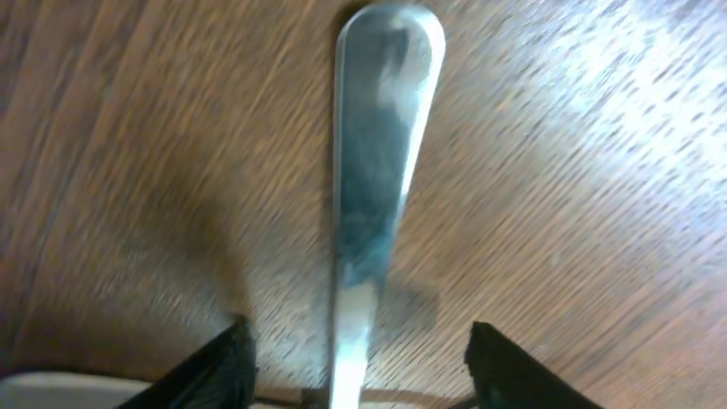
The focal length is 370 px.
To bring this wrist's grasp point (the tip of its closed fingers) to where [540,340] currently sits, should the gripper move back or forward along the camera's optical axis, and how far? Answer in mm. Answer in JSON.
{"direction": "forward", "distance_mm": 22}

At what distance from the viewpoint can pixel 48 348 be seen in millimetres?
88

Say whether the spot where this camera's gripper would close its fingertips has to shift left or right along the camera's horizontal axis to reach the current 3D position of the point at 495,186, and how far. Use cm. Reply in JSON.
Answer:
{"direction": "right", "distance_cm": 3.2}

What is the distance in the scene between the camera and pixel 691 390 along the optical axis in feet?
0.483

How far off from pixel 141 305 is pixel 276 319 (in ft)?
0.105

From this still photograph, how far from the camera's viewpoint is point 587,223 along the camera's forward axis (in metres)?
0.097

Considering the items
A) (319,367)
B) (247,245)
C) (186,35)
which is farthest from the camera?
(319,367)

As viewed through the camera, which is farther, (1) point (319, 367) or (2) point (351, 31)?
(1) point (319, 367)

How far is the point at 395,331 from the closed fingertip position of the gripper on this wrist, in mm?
14

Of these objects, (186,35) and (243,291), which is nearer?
(186,35)

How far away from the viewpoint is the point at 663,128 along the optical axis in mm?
87

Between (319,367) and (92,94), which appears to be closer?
(92,94)

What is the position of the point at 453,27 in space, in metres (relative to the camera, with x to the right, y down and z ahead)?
(0.017, -0.033, 0.069)

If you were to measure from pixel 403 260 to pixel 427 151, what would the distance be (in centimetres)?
2.9

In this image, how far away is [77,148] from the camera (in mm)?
68

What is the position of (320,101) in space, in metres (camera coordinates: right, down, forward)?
(-0.008, -0.020, 0.071)

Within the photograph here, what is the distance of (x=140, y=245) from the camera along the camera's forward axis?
0.079 metres

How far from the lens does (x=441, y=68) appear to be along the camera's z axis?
0.072 meters

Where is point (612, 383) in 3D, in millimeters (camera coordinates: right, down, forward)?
(94, 67, 136)

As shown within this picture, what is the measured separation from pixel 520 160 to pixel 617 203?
34 mm

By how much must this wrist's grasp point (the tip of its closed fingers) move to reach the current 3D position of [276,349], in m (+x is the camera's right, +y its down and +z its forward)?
(-0.023, 0.005, 0.005)

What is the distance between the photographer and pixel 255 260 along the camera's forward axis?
0.281 feet

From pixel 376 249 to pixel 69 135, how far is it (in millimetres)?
65

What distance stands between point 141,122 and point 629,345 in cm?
16.0

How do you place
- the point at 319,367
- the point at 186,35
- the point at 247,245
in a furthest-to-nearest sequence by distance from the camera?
the point at 319,367
the point at 247,245
the point at 186,35

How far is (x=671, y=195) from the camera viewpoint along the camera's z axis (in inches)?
3.82
